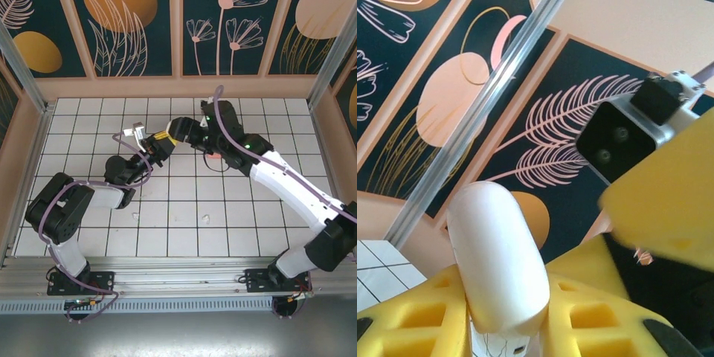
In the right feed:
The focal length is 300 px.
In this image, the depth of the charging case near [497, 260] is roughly 7 cm.
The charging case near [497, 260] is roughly 2 cm across.
